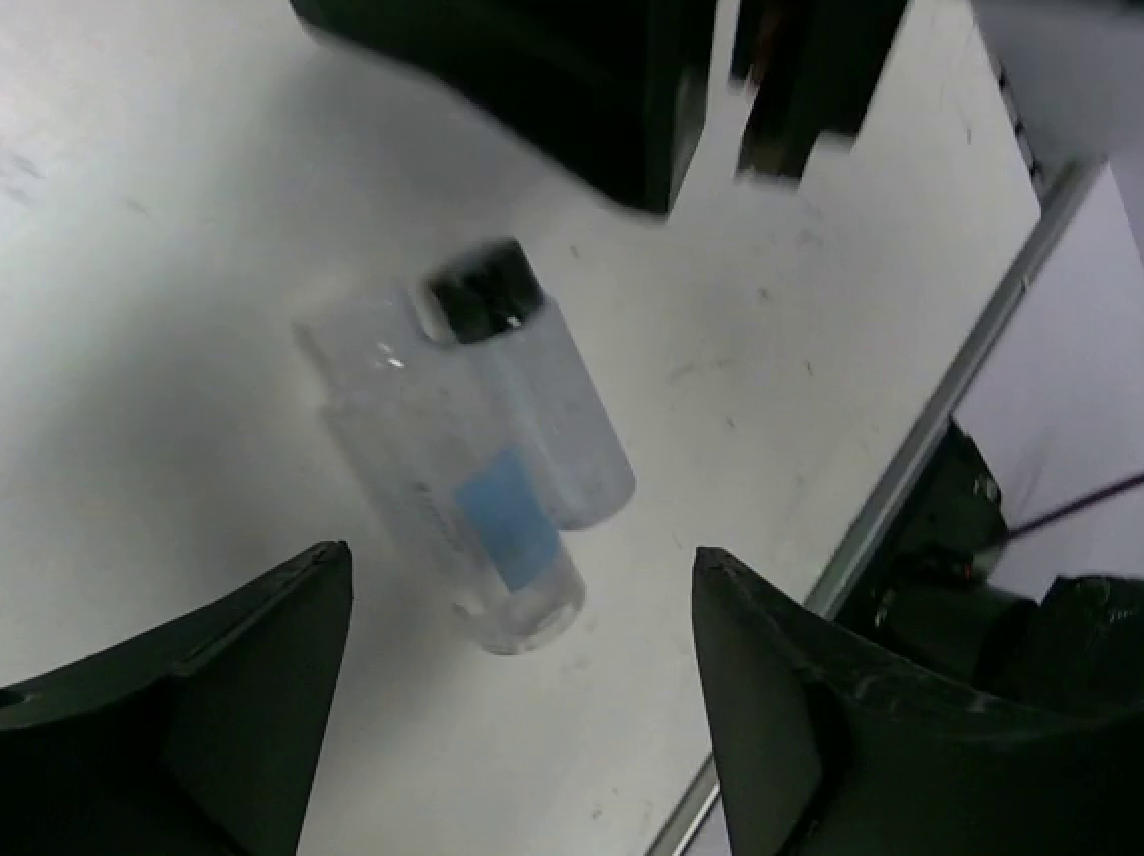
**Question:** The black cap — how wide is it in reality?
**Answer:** 3.0 centimeters

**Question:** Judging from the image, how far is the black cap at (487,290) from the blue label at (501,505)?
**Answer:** 6.1 centimeters

